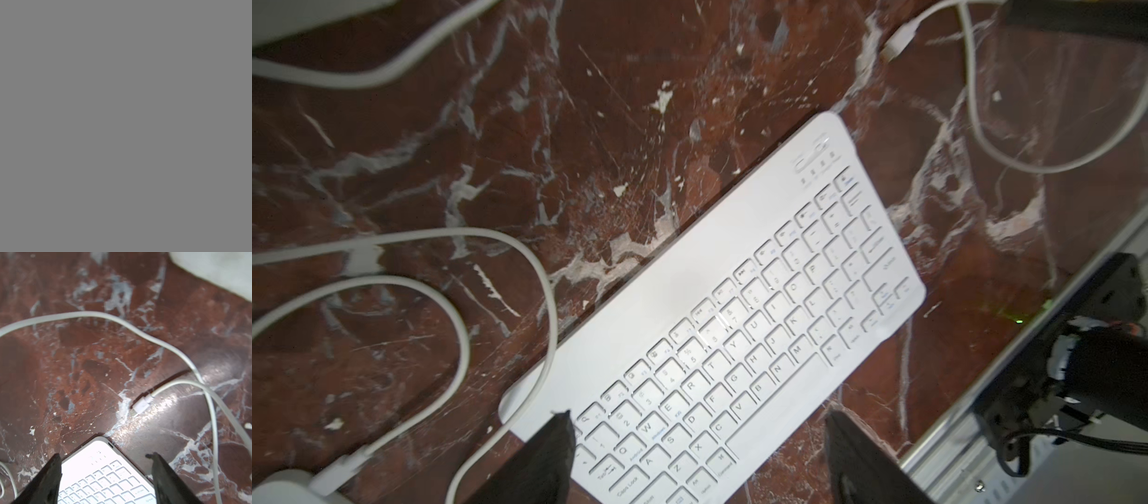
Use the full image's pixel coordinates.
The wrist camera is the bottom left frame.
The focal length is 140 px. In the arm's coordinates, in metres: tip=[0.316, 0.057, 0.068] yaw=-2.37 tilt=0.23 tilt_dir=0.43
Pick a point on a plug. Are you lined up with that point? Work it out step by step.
Plug: pixel (141, 404)
Spot straight below the gripper: (119, 406)
Error right in the image ≈ 0.021 m
Error up in the image ≈ 0.007 m
Image right, in the arm's axes = (cos(yaw), sin(yaw)) = (cos(-2.37), sin(-2.37)) = (-0.717, -0.697)
Image up, in the arm's axes = (-sin(yaw), cos(yaw)) = (0.697, -0.717)
Move = error right · image right + error up · image up = 0.021 · (-0.717, -0.697) + 0.007 · (0.697, -0.717) = (-0.010, -0.020) m
Target = tip + move = (0.316, 0.057) + (-0.010, -0.020) = (0.306, 0.037) m
Length of the move = √((-0.010)² + (-0.020)²) = 0.022 m
Lined up (within 0.02 m)? 0.022 ≥ 0.02, so no
